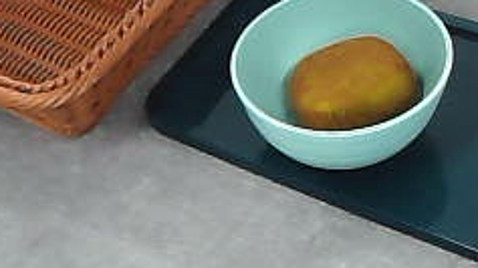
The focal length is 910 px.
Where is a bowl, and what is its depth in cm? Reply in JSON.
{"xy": [311, 21], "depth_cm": 53.4}
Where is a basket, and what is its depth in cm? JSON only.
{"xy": [3, 3], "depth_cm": 64.5}
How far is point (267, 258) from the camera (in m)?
0.49
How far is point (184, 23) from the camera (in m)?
0.61
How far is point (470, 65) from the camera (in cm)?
55.5
